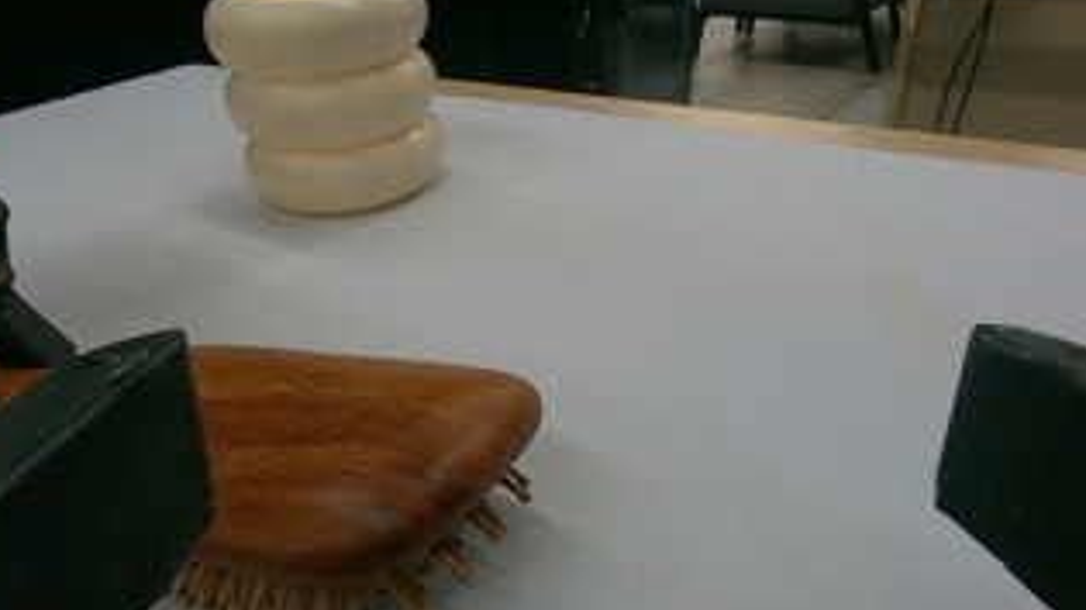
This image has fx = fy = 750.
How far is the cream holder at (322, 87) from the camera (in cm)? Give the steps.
Actual size: about 9.9 cm
Edges: (228, 105), (436, 77)
Size in pixels = sqrt((436 - 228)^2 + (105 - 77)^2) = 210 px
Distance = focal length * actual size / size in pixels = 750 * 9.9 / 210 = 35.4 cm
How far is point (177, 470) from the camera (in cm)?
8.3
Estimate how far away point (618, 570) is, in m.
0.18
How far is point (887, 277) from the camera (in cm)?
28.0
